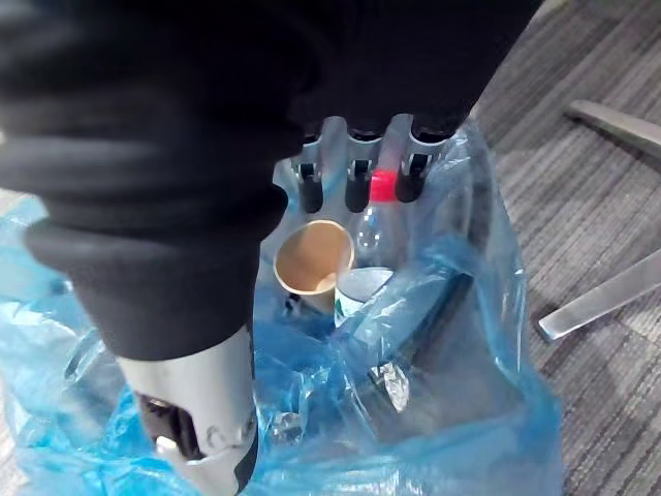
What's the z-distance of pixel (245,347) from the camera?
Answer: Looks like 67 millimeters.
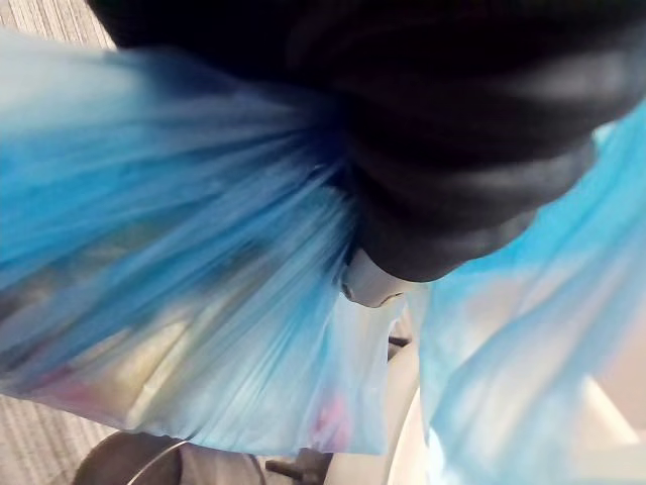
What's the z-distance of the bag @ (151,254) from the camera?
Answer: Looks like 90 millimeters.
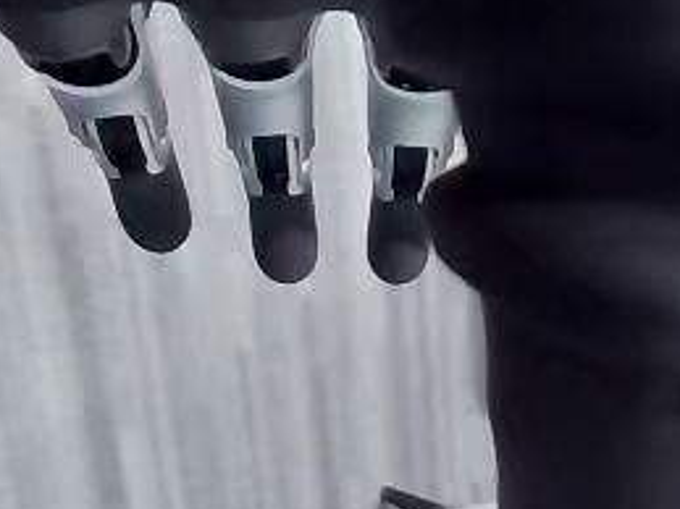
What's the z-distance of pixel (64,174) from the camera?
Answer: Looks like 727 millimeters.
